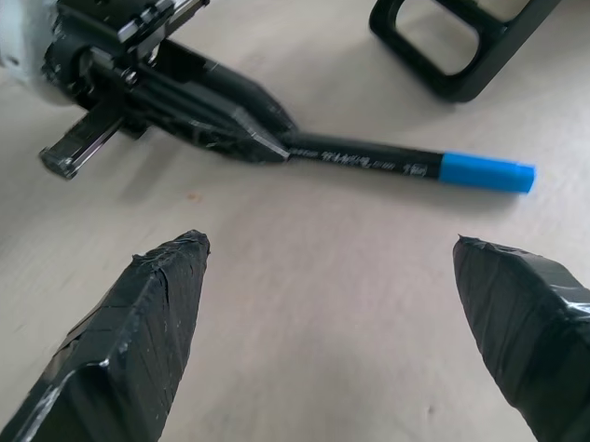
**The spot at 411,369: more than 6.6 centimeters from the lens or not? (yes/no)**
yes

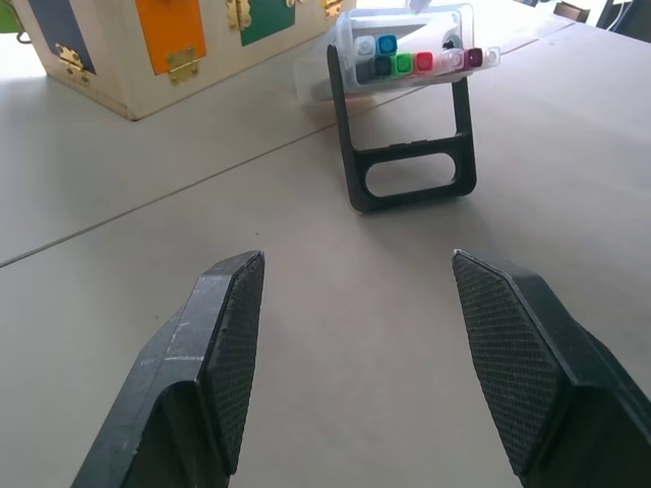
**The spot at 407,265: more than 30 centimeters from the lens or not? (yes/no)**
no

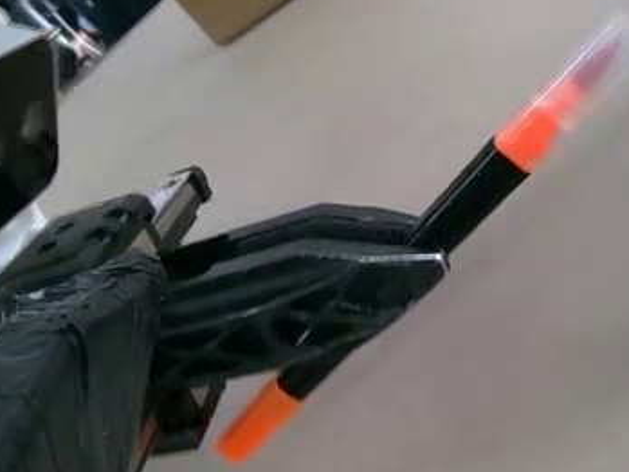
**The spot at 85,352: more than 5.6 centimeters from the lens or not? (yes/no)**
yes

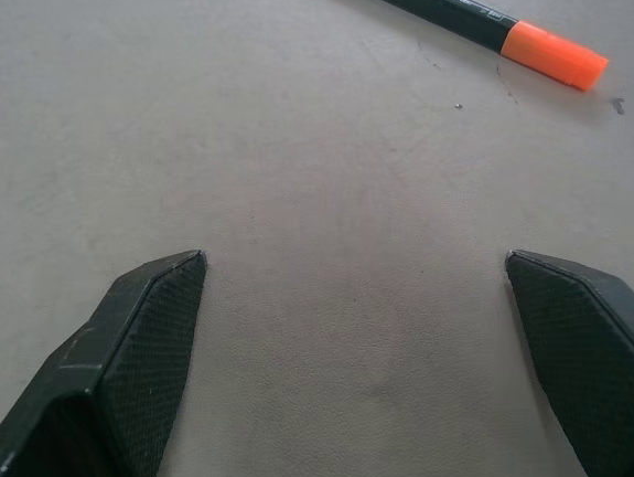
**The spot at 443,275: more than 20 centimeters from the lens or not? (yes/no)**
no

